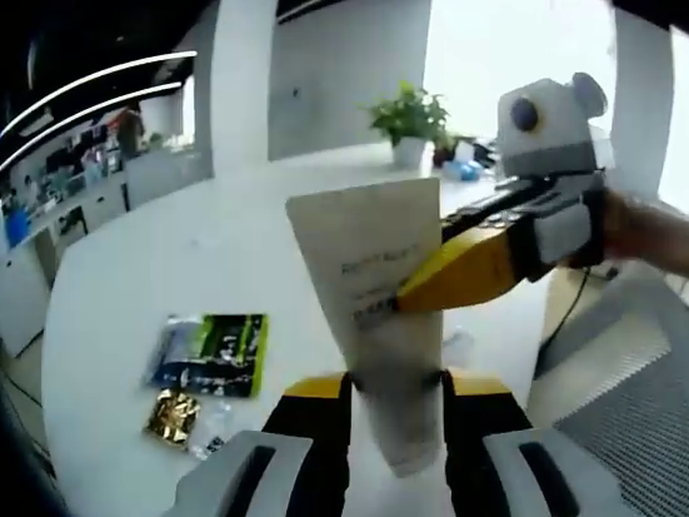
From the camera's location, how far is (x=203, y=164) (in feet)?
3.419

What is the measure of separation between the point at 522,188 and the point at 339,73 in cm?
294.1

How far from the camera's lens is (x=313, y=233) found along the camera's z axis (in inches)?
3.41

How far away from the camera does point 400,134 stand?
93.7 centimetres

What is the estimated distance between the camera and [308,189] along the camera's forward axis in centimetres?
75.0

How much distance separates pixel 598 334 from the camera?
6.74 inches

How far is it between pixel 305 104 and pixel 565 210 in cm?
317.1

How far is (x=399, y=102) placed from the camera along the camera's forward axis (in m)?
0.909

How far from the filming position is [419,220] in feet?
0.304

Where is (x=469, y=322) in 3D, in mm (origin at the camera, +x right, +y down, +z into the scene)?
(150, 79, 290)

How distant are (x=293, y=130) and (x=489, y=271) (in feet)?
10.695

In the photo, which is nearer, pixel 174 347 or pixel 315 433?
pixel 315 433

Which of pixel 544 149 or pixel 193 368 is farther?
pixel 193 368

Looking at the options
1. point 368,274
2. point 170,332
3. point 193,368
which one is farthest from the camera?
point 170,332

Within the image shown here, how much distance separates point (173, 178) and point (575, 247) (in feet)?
4.625

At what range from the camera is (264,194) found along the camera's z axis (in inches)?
28.66

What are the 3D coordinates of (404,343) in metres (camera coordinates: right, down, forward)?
(0.024, 0.035, 0.102)
